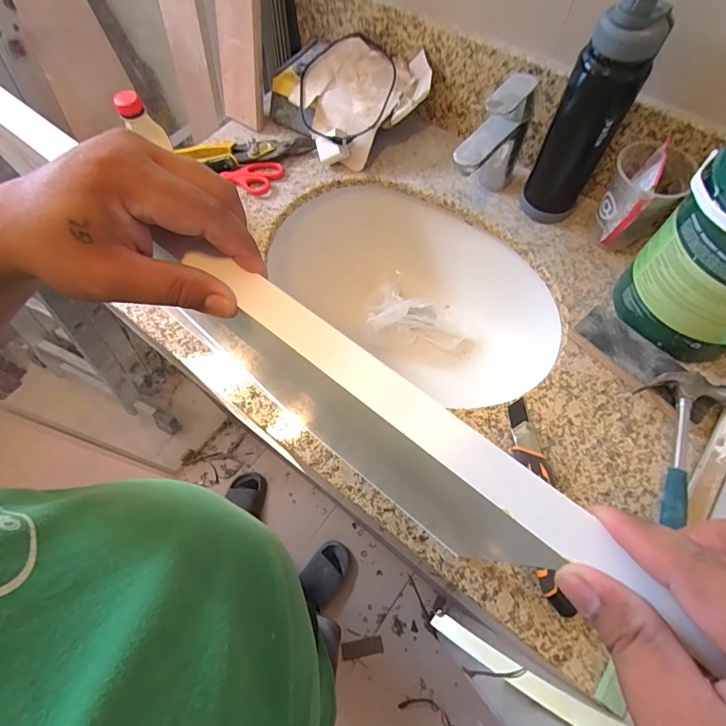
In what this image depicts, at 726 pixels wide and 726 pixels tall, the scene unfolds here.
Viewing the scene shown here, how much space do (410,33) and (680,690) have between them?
0.788 metres

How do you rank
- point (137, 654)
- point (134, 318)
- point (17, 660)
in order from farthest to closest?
point (134, 318)
point (137, 654)
point (17, 660)

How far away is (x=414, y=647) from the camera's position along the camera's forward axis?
1136 millimetres

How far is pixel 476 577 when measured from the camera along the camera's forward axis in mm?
432

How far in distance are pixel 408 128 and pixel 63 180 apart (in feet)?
2.216

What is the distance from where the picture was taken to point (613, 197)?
0.548 m

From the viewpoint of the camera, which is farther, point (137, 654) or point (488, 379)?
point (488, 379)

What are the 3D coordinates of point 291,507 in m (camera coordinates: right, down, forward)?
(-0.227, 0.459, 1.304)

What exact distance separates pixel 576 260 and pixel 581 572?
21.42 inches

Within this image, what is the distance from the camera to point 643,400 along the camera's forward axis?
1.670 feet

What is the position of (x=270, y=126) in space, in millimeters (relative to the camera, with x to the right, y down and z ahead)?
(-168, -427, 742)

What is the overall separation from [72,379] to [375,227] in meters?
1.315

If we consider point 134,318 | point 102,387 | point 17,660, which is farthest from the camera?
point 102,387

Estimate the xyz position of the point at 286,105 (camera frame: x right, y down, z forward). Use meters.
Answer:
(-0.131, -0.444, 0.709)

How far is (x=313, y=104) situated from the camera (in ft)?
2.173

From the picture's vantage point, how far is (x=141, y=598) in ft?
0.720

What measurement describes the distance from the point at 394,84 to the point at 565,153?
282 mm

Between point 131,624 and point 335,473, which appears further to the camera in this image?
point 335,473

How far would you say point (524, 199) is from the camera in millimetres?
637

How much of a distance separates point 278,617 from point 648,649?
0.752 ft

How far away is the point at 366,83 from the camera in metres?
0.664

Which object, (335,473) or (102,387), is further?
(102,387)

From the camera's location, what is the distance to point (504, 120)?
53.7 centimetres
